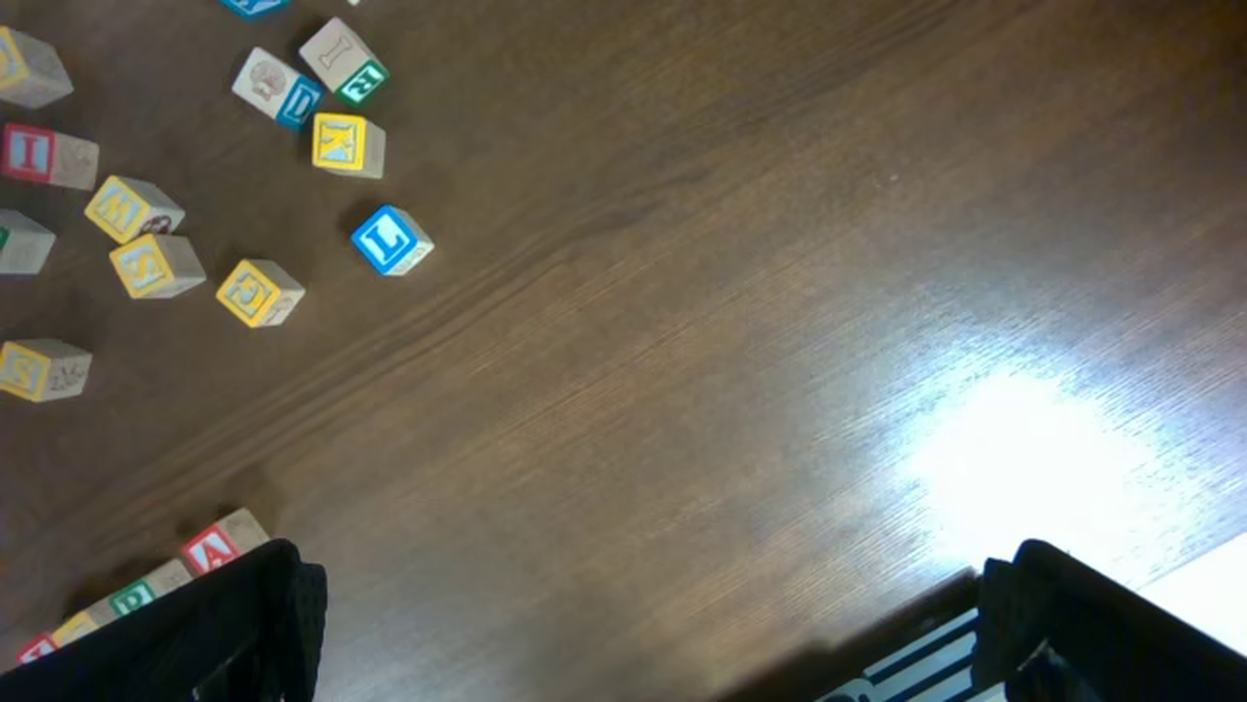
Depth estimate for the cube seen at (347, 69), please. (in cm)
~37.2 centimetres
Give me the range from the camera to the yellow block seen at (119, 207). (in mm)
~383 millimetres
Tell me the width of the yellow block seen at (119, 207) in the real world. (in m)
~0.033 metres
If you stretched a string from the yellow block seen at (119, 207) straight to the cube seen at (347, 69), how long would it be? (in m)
~0.165 metres
